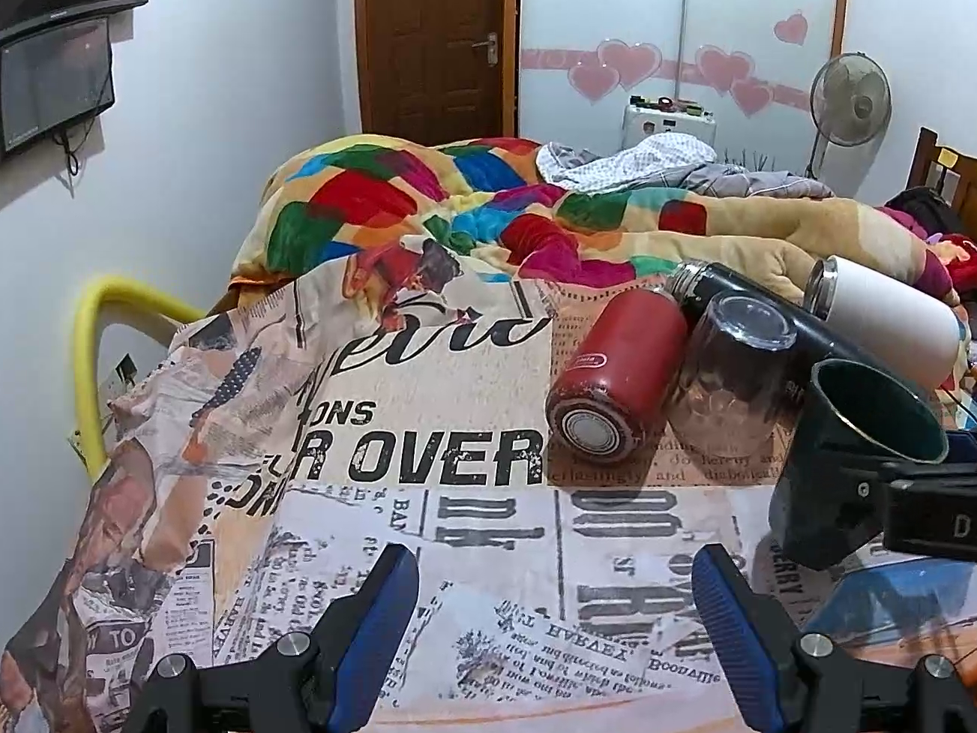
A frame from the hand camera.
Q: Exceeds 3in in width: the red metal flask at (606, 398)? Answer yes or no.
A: no
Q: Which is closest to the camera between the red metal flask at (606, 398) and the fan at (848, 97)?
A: the red metal flask
